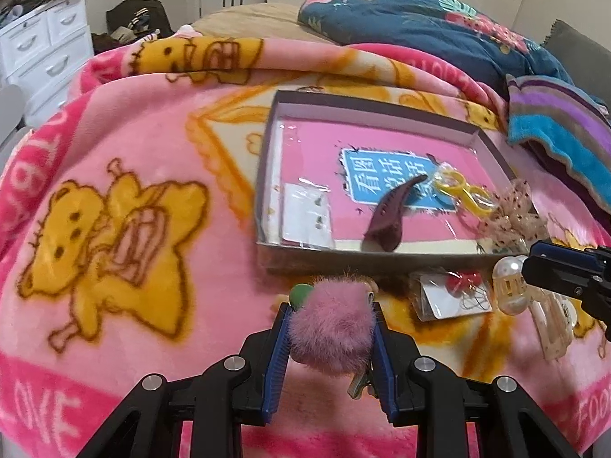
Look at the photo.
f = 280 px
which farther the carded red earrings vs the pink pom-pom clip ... The carded red earrings.
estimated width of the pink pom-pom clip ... 3.1 cm.
